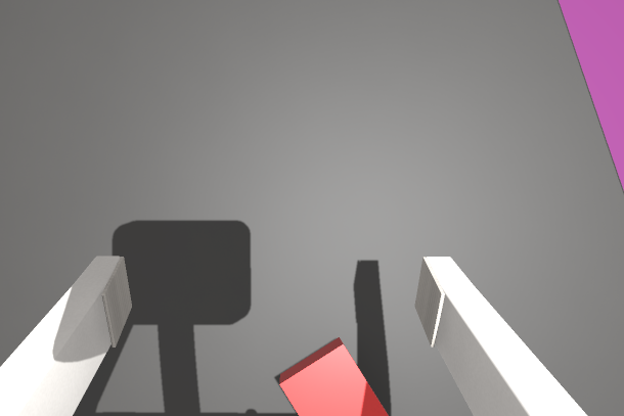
Tell me the sideways distance I'd have to cover to line up with the point at (414, 317). Report lengths in mm. right by 69
How far must I push the gripper forward so the fingertips line up with the point at (414, 317) in mm? Just the number. 51
What is the Euclidean distance from the gripper fingertips to the point at (528, 3) in mm? Just the number. 198
What's the lateral misalignment of the point at (391, 385) relative to the jaws in mm? right by 57
Find the gripper-frame vertical offset from the pointing axis to the point at (391, 385). Report lengths in mm. down by 85
how much further does the gripper need to advance to be level with the point at (391, 385)
Report lengths in mm. Just the number. 34
Homework: in the wrist camera image, how far above or below the gripper axis is the point at (414, 317) in mm? down by 57
